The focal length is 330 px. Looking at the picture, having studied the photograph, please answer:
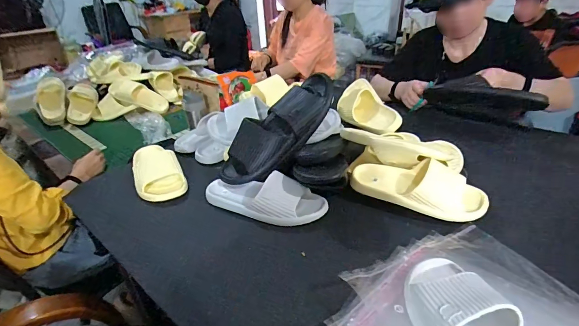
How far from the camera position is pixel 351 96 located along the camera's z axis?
105.0 cm

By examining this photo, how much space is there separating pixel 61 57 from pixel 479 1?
262.5 centimetres

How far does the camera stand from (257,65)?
1.635 m

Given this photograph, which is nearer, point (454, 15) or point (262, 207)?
point (262, 207)

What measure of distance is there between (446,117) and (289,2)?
3.250 feet

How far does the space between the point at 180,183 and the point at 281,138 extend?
0.833ft

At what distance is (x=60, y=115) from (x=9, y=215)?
2.507 ft

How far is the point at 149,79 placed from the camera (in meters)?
1.556

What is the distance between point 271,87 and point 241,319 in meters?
0.596

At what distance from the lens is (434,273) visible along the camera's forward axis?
0.489 meters

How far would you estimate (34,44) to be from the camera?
2.210 meters

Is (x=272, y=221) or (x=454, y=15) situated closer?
(x=272, y=221)

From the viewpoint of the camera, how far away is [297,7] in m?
1.608

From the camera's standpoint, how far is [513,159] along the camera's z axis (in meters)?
0.819

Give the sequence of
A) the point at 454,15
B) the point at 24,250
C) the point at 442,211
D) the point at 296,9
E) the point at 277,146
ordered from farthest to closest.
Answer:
the point at 296,9, the point at 454,15, the point at 24,250, the point at 277,146, the point at 442,211

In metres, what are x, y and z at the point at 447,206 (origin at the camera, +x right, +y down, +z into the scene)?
(0.293, 0.081, 0.617)

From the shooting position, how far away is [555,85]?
101.5cm

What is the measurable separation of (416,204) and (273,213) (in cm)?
27.5

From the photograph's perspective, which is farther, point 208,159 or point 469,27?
point 469,27

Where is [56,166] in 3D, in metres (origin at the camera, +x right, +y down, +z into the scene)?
(-0.824, 0.013, 1.175)

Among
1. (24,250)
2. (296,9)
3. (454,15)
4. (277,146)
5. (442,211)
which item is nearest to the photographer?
(442,211)

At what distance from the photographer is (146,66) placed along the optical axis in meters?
1.663

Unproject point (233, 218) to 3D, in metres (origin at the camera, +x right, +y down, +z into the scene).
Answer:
(-0.123, 0.121, 0.727)
